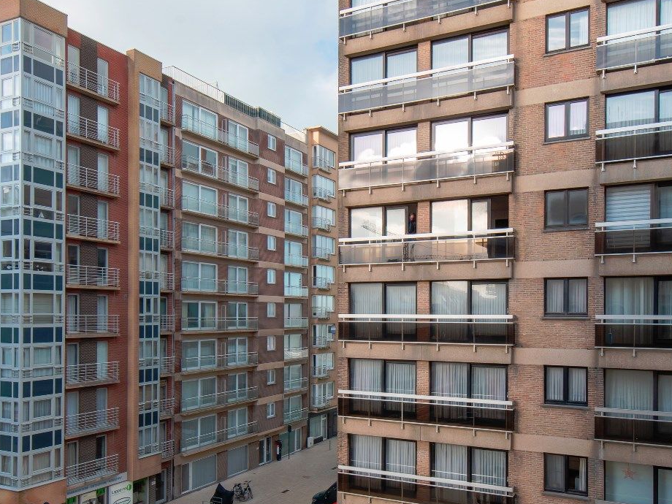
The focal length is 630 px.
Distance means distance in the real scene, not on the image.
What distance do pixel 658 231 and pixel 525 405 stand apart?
6173 mm

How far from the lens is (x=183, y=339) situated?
39.4 m

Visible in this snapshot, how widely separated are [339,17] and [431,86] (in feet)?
14.9

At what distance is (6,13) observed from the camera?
28467 mm

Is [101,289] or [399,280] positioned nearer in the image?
[399,280]

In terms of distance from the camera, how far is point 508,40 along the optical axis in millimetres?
20962

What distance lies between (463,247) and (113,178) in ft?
70.6

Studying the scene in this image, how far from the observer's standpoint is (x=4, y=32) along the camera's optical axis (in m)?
28.7

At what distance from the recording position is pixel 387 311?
22.1 meters

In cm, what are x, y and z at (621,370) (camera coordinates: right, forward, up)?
(797, 1942, -337)

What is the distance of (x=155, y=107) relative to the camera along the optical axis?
121 feet

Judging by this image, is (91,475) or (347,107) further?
(91,475)

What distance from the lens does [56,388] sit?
97.7ft

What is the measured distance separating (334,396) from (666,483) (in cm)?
4341

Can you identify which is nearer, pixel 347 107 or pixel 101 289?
pixel 347 107

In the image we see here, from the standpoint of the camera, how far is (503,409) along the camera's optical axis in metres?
20.1

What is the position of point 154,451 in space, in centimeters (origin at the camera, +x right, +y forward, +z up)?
(-1072, 3625, -1181)

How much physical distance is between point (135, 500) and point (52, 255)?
1554 cm

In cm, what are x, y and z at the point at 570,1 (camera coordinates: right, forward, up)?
(693, 2025, 754)

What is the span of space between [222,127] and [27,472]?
1014 inches

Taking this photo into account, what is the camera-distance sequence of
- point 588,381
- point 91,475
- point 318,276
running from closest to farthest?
point 588,381, point 91,475, point 318,276

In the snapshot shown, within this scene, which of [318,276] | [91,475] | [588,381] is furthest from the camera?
[318,276]

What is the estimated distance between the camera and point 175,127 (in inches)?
1542
